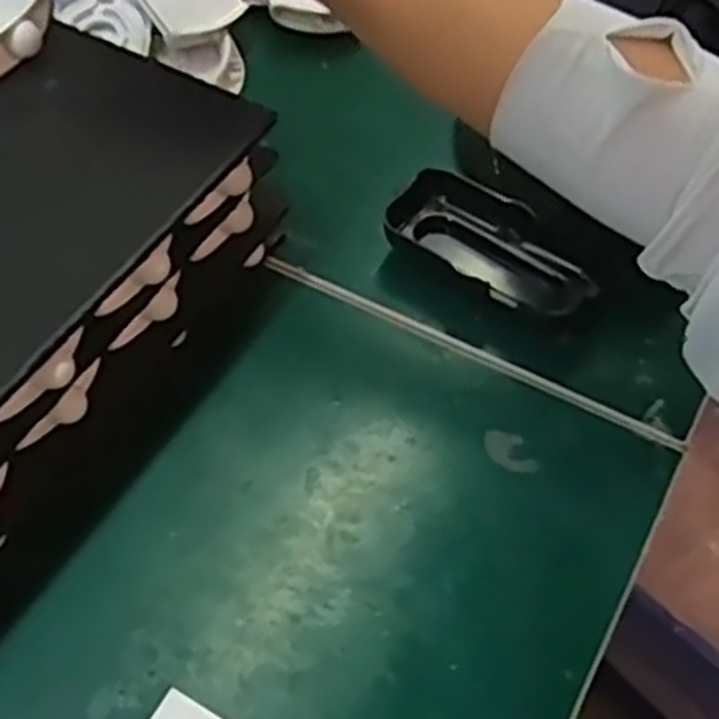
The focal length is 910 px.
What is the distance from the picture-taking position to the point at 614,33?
326 mm

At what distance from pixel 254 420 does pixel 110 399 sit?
0.06 metres

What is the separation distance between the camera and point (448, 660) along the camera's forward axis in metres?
0.35

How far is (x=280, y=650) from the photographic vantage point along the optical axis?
35.6 centimetres

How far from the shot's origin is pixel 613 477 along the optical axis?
400 millimetres

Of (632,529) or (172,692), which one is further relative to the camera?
(632,529)

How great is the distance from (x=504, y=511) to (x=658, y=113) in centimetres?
17.3

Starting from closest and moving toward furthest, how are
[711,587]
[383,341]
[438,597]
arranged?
[438,597] → [383,341] → [711,587]

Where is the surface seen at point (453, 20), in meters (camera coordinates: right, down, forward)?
(0.035, -0.127, 0.345)

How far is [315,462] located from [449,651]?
0.335 feet

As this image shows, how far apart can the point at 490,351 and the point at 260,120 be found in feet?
0.50

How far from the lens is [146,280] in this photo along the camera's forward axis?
381 millimetres

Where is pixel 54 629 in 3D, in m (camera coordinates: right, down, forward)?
(-0.124, 0.110, 0.369)

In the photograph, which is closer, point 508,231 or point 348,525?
point 348,525

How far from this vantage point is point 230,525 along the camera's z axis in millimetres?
390

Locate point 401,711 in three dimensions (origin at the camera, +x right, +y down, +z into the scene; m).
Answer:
(0.016, 0.134, 0.339)

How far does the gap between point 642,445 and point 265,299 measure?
0.20 meters

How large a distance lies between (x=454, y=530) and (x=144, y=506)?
13.6 centimetres

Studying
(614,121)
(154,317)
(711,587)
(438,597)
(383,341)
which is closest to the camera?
(614,121)

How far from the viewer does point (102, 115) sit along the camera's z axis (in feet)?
1.38

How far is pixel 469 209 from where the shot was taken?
1.549 ft

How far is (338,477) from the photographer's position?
0.40 meters
